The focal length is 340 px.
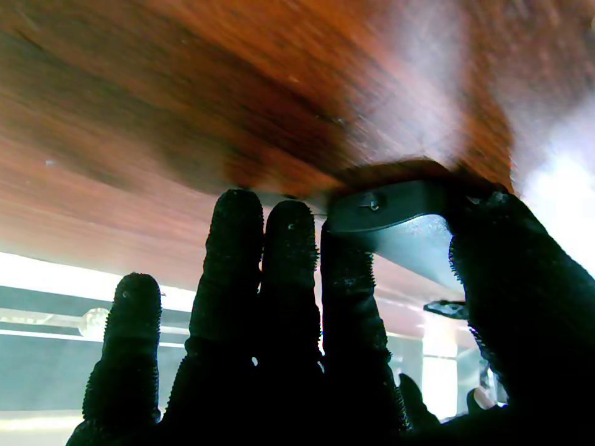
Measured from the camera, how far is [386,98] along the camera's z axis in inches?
2.65

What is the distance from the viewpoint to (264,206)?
123 mm

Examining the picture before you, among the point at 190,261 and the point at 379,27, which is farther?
the point at 190,261

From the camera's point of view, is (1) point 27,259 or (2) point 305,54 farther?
(1) point 27,259

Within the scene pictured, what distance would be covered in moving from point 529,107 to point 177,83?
6.9 cm

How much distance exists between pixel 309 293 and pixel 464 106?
6.0 centimetres

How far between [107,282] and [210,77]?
1.495ft

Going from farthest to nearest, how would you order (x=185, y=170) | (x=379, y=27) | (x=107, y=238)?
1. (x=107, y=238)
2. (x=185, y=170)
3. (x=379, y=27)

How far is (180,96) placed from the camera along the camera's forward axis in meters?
0.073

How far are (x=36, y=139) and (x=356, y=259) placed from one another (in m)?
0.107

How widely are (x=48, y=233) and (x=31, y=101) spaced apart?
19.8cm

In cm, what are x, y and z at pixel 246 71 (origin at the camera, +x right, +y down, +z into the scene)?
(-1.0, -2.9, 6.4)

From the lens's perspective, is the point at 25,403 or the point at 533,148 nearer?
the point at 533,148

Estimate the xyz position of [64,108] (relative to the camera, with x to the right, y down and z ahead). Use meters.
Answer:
(-0.059, -0.029, 0.082)

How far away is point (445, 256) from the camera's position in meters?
0.109

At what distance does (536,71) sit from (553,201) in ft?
0.186

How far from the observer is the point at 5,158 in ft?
0.376

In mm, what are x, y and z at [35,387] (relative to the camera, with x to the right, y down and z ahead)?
(-307, 192, 371)

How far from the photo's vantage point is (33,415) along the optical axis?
1.200 feet

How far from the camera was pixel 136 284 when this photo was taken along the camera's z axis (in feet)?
0.381

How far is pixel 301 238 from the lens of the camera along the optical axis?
9.9 centimetres

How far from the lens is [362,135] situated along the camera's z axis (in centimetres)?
8.0

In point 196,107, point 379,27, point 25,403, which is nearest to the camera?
point 379,27
